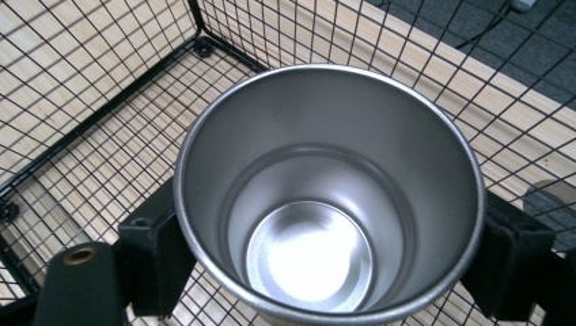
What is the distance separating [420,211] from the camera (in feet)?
0.29

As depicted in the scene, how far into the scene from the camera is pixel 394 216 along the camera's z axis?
101 millimetres

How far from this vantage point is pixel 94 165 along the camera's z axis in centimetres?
20.6

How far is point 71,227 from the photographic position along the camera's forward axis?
0.19 m

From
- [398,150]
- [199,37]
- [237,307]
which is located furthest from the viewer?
[199,37]

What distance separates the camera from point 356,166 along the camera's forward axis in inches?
4.22

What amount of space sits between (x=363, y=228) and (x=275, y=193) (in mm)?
38

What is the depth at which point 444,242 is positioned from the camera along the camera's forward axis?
73 millimetres

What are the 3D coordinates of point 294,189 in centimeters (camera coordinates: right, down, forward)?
(0.3, 1.1, 12.0)

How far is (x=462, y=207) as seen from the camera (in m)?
0.07

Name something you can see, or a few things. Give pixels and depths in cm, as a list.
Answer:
- cup [329,197]: 12.2 cm

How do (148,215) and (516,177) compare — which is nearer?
(148,215)

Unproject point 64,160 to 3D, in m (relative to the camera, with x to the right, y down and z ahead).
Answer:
(-0.159, -0.001, 0.209)

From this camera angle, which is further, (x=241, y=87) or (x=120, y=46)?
(x=120, y=46)

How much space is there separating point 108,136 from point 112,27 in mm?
119

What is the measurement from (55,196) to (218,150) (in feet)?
0.59

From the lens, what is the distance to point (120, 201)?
0.644ft

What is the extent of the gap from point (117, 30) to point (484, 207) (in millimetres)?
308
